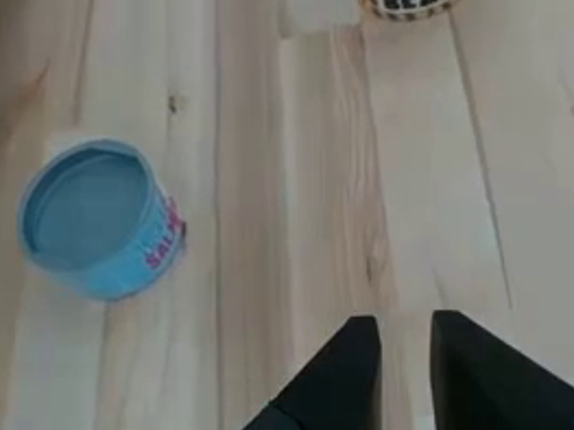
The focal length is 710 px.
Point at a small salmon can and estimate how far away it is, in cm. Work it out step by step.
Location: (99, 215)
Edge pixels: (52, 160), (143, 288)
Size in pixels = sqrt((143 - 52)^2 + (288 - 160)^2) = 157 px
Physical size: about 7.3 cm
Distance = focal length * physical size / size in pixels = 710 * 7.3 / 157 = 33.0 cm
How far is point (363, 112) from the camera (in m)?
0.341
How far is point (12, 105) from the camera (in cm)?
39.5
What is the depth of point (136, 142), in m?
0.362
